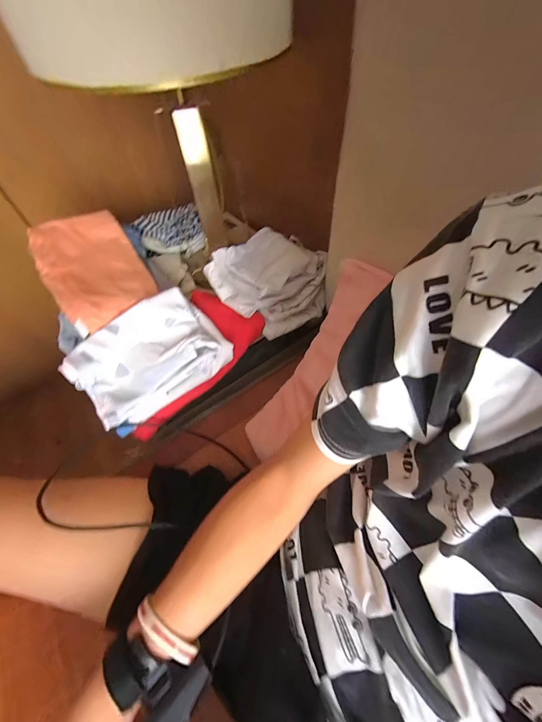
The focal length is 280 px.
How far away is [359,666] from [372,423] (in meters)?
0.21

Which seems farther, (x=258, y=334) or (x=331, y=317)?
(x=258, y=334)

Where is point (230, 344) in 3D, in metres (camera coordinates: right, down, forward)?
(-0.072, -0.029, 0.509)

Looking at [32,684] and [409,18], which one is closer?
[409,18]

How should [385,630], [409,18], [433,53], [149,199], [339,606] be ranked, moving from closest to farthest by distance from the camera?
1. [409,18]
2. [433,53]
3. [385,630]
4. [339,606]
5. [149,199]

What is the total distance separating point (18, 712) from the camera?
353 mm

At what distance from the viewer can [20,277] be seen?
104.5 cm

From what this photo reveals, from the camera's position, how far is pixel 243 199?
847mm

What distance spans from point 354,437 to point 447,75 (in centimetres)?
29.7

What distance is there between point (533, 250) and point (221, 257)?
544 millimetres

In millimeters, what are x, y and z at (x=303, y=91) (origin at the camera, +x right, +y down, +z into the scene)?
(56, -473, 496)

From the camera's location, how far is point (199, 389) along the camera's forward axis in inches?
19.66

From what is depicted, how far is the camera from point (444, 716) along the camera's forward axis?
0.20 meters

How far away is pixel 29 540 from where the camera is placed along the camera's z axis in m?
0.33

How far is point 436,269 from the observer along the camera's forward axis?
0.522 feet

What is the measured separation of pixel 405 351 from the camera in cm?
17.0

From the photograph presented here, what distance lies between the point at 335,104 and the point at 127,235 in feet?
1.57

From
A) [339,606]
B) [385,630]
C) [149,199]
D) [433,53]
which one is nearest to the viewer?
[433,53]

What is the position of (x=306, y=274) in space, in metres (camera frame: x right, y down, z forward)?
(0.068, -0.167, 0.547)

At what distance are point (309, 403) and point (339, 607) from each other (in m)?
0.25

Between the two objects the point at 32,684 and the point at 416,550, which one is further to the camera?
the point at 32,684

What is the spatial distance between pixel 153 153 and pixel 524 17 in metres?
1.02

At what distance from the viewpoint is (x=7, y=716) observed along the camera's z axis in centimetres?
34.8
